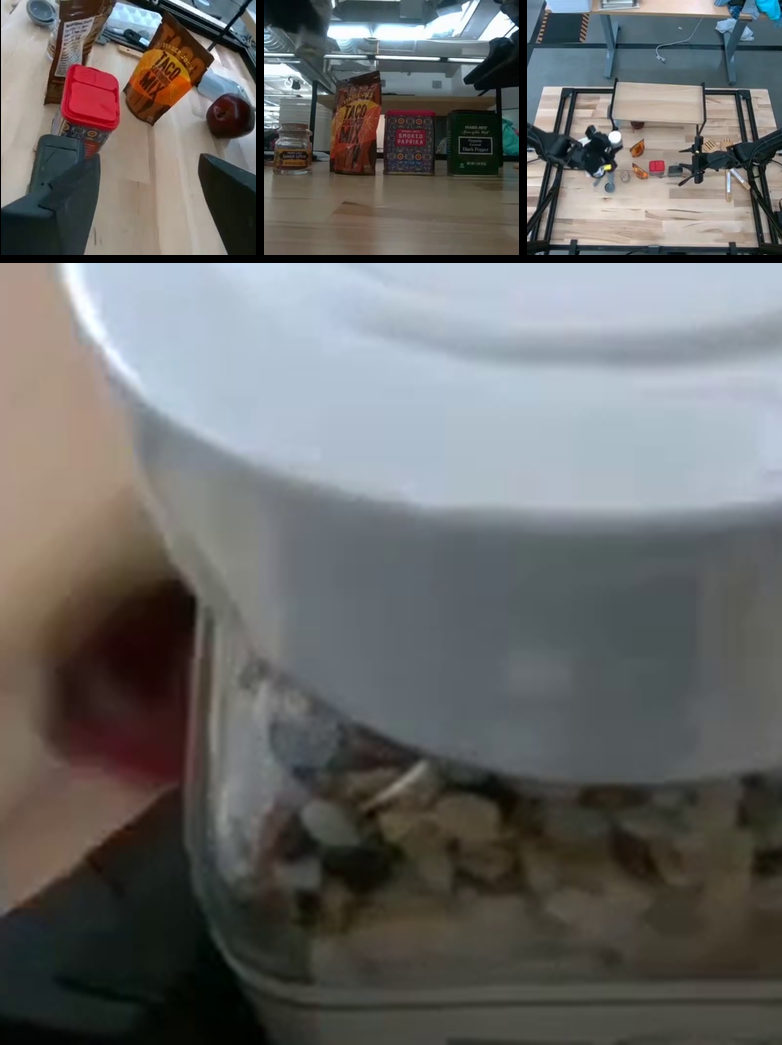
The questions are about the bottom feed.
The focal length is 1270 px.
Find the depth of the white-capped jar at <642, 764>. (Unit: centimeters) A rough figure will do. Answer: about 6 cm
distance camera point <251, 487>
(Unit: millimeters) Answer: about 50 mm
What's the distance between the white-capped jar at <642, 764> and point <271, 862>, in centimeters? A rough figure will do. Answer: about 2 cm
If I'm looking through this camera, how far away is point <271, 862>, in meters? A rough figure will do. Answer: about 0.07 m
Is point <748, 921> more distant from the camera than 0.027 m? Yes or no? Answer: yes
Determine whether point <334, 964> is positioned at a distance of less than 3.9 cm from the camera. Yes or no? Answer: no
